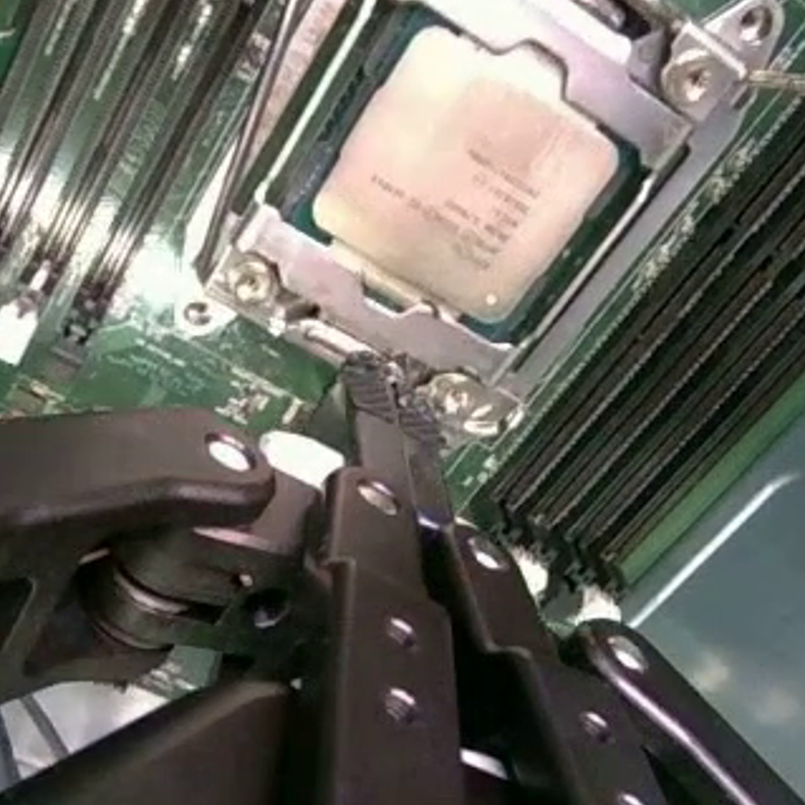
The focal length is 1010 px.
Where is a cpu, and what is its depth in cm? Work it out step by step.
Position in the image: (473, 165)
Edge pixels: (395, 278), (546, 63)
Size in pixels = sqrt((546 - 395)^2 + (278 - 63)^2) = 263 px
Physical size: about 4.3 cm
Distance = focal length * physical size / size in pixels = 1010 * 4.3 / 263 = 16.5 cm
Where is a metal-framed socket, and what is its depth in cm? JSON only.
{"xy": [675, 76], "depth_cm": 16.6}
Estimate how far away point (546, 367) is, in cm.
20.1
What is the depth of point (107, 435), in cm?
10.4
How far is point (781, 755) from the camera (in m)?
0.179
